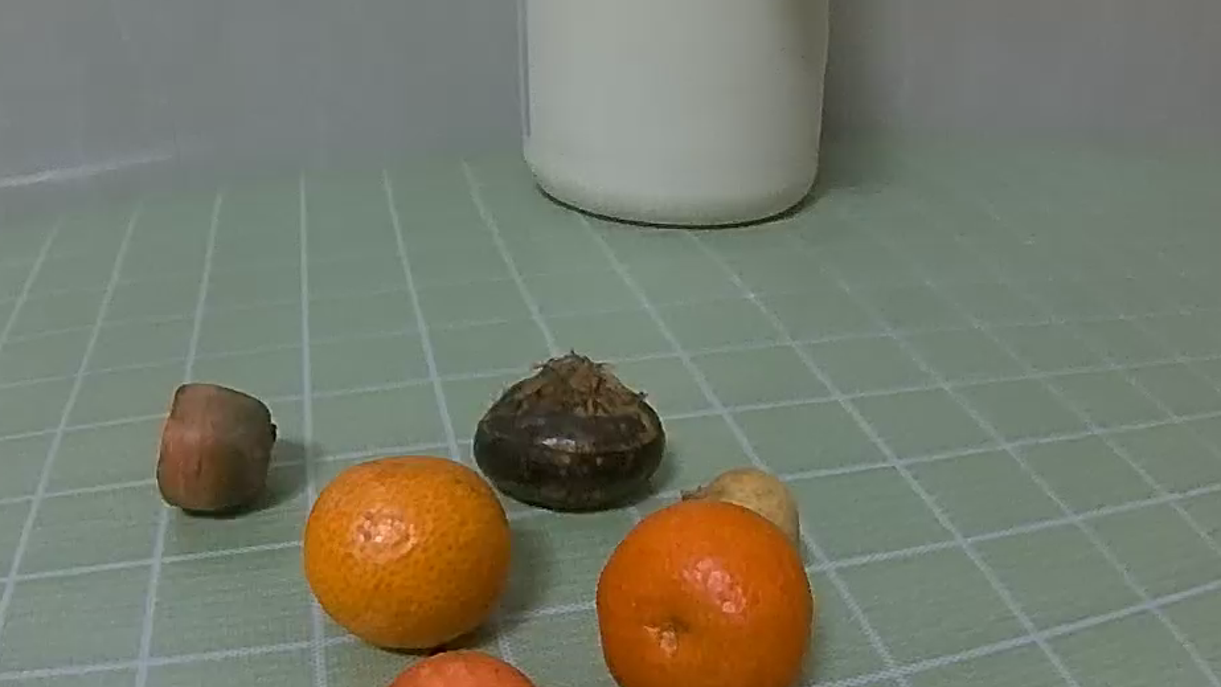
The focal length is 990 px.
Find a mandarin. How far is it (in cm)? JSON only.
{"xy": [707, 601], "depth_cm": 15.6}
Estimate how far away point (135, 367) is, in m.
0.301
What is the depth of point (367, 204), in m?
0.415
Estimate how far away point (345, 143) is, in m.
0.462
